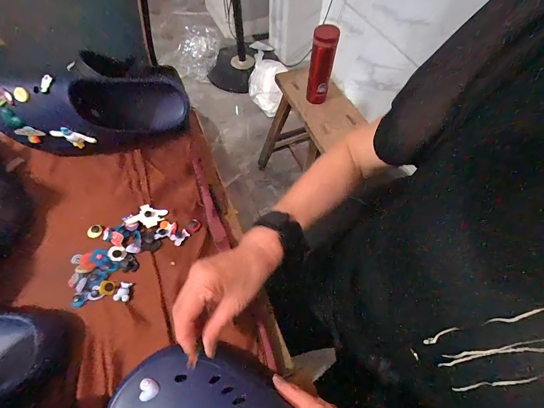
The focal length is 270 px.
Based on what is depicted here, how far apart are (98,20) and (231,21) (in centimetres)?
94.8

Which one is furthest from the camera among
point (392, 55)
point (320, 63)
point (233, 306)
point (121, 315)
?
point (392, 55)

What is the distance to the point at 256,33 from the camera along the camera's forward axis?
1.30 metres

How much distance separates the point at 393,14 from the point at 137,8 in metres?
0.73

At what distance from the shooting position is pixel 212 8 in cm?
140.3

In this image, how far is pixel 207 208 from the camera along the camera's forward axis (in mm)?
418

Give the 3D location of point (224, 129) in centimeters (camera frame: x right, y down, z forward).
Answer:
(-22.6, -35.4, 126.6)

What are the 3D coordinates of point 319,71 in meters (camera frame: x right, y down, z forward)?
(0.116, -0.326, 0.652)

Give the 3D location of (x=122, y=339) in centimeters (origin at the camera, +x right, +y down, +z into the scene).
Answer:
(-19.0, 17.2, 33.8)

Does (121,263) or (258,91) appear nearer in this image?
(121,263)

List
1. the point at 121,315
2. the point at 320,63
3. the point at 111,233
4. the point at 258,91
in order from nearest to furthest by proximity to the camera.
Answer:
the point at 121,315 → the point at 111,233 → the point at 320,63 → the point at 258,91

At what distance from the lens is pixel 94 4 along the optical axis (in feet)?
1.43

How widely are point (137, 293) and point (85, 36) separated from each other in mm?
443

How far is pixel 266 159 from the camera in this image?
1120 mm

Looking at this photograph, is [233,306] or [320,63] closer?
[233,306]

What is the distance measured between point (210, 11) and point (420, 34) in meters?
1.09

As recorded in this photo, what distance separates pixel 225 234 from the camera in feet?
1.34

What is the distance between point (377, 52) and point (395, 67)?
0.304 feet

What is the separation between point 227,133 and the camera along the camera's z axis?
50.04 inches

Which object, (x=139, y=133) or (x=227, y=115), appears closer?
(x=139, y=133)

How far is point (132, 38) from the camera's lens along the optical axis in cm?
47.8

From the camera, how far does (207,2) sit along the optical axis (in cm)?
144.4

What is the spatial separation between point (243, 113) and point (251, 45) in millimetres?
393
